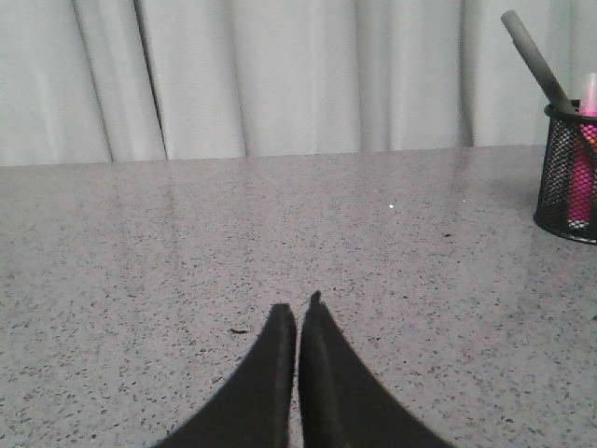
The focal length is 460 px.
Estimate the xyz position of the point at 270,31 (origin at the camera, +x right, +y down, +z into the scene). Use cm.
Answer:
(-3.7, -22.0, 58.4)

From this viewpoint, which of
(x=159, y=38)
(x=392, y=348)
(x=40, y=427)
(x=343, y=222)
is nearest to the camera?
(x=40, y=427)

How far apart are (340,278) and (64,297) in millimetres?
186

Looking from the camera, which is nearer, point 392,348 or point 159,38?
point 392,348

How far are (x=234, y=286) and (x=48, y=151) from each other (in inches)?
16.57

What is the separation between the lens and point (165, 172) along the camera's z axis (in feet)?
1.868

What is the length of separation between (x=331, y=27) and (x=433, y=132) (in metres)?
0.195

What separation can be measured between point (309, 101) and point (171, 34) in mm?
184

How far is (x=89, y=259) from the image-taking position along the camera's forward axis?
361 mm

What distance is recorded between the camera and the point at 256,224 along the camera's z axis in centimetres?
41.2

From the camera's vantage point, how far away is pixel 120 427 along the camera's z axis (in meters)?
0.209

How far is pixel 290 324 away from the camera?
99mm

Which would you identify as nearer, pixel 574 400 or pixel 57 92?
pixel 574 400

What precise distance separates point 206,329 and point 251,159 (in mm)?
361

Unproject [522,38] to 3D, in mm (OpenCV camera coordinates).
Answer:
(169, -126, 351)

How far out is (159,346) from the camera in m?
0.260

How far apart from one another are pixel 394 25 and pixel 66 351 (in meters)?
0.499

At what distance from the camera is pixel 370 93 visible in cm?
62.5

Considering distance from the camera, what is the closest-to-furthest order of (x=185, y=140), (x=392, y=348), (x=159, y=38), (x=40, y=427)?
(x=40, y=427)
(x=392, y=348)
(x=159, y=38)
(x=185, y=140)

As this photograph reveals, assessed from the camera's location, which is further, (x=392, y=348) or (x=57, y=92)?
(x=57, y=92)

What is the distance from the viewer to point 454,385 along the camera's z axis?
0.737ft

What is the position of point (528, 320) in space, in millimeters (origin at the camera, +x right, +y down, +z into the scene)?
(133, 67, 270)

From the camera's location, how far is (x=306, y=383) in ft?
0.319
